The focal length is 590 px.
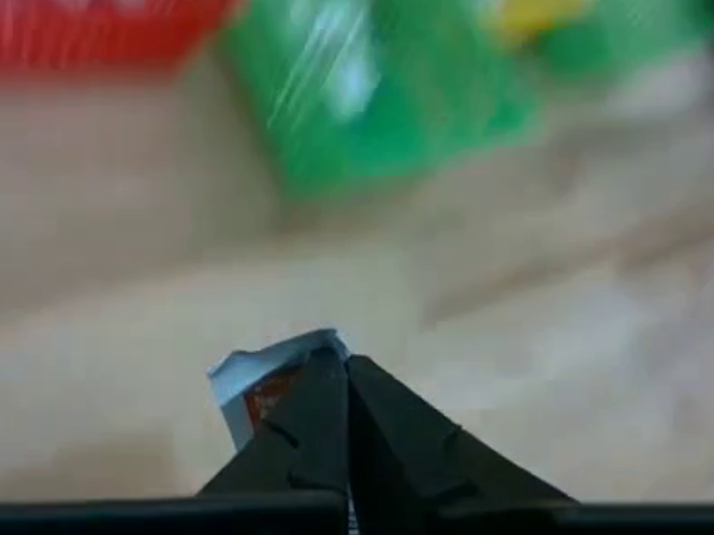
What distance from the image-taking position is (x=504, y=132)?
30.2 cm

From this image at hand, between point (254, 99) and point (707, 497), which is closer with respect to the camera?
point (254, 99)

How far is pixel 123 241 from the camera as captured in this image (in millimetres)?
229

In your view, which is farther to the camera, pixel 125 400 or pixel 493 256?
pixel 493 256

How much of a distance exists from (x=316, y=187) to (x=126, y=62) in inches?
3.81

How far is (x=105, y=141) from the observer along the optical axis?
0.237m

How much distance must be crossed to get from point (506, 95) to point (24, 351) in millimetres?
244

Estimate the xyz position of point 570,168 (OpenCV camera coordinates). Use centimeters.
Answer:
(14.4, -6.7, 42.1)

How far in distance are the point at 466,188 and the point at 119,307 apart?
215mm

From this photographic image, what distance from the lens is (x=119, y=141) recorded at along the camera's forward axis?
24.1 centimetres

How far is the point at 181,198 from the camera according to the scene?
0.249 meters

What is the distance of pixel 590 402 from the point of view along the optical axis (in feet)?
1.183

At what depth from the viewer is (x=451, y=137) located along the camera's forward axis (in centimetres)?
31.6

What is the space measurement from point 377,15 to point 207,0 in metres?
0.119

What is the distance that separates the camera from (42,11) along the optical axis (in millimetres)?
195

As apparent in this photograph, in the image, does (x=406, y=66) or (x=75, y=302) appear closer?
(x=75, y=302)

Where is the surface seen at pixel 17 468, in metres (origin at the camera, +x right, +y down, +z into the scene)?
(-0.113, 0.067, 0.184)

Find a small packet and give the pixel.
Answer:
[263, 380]
